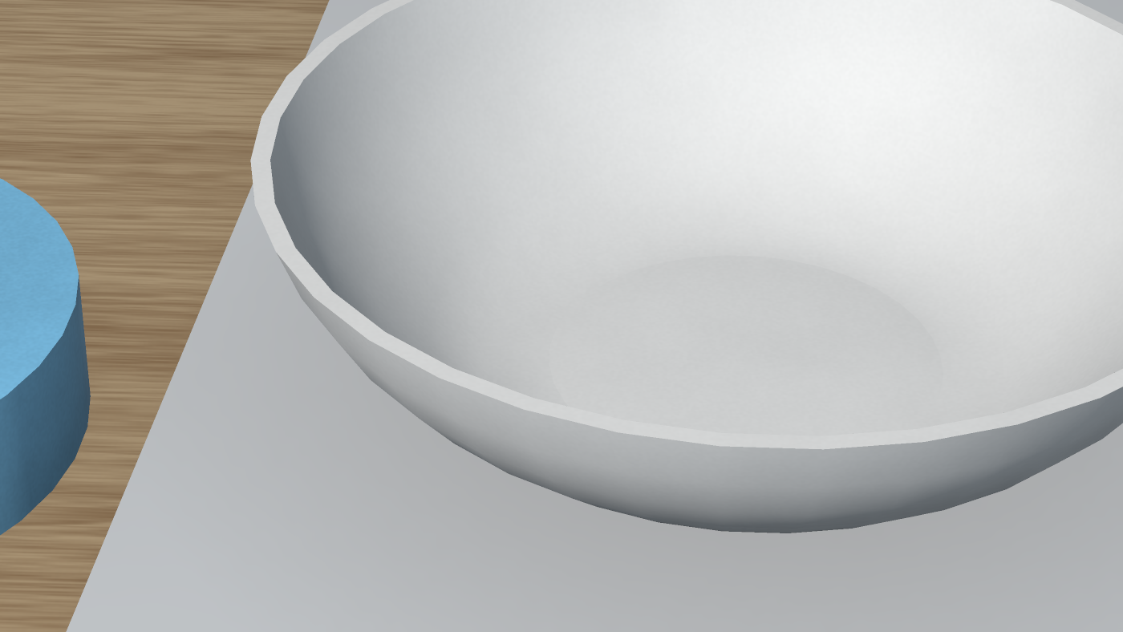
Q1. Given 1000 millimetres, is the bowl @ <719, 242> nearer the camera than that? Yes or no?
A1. Yes.

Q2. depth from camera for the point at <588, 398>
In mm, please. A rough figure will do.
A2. Maybe 446 millimetres.

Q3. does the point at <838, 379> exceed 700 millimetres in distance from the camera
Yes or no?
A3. No.

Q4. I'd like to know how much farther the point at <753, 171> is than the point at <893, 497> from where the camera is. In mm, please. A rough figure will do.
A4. 110 millimetres behind.

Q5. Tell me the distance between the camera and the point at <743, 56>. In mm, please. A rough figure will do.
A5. The camera is 499 millimetres from the point at <743, 56>.

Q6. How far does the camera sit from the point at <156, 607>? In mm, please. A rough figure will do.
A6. It's 408 millimetres away.

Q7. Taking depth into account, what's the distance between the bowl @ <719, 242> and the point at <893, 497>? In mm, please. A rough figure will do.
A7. 110 millimetres

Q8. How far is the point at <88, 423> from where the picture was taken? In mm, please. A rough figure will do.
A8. Close to 463 millimetres.

